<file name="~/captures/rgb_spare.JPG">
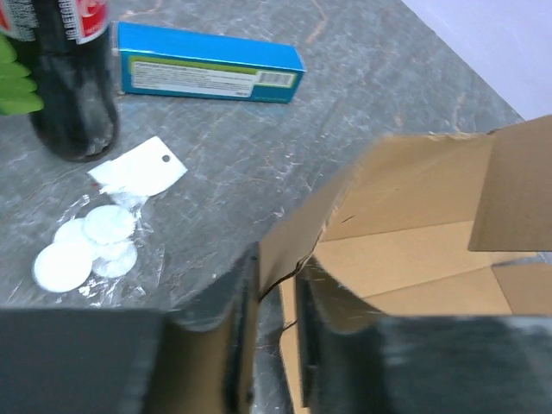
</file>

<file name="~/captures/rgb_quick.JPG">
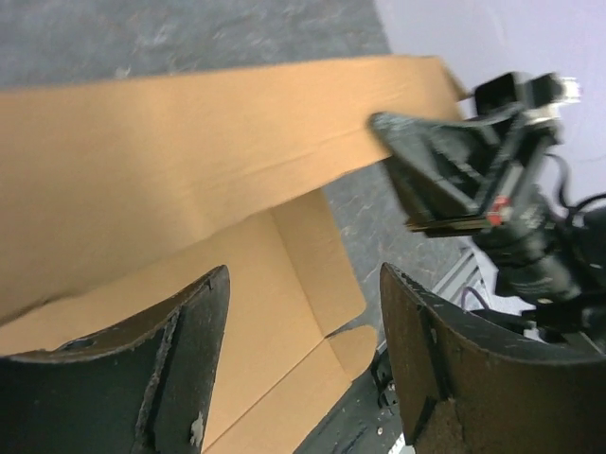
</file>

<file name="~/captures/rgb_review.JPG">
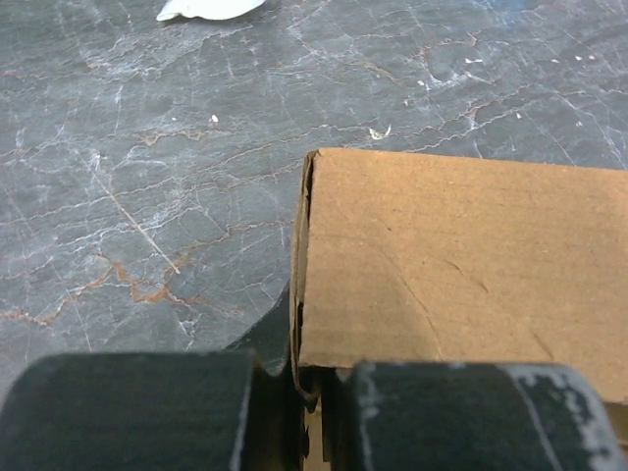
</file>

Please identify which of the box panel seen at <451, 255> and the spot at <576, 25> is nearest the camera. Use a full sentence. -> The nearer to the camera, of the box panel seen at <451, 255> and the spot at <576, 25>, is the box panel seen at <451, 255>.
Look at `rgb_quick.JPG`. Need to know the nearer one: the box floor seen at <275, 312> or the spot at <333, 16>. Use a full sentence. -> Of the spot at <333, 16> and the box floor seen at <275, 312>, the one nearer the lens is the box floor seen at <275, 312>.
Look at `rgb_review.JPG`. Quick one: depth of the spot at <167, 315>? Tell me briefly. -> The depth of the spot at <167, 315> is 7in.
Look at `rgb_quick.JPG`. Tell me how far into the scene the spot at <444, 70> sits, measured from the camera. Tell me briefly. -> The spot at <444, 70> appears at a camera distance of 11in.
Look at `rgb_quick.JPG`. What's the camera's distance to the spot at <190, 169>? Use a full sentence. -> The range from the camera to the spot at <190, 169> is 5in.
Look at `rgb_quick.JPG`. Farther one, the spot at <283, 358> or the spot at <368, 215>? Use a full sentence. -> Of the spot at <283, 358> and the spot at <368, 215>, the one farther from the camera is the spot at <368, 215>.
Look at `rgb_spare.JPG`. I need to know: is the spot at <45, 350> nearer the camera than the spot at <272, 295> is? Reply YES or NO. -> YES
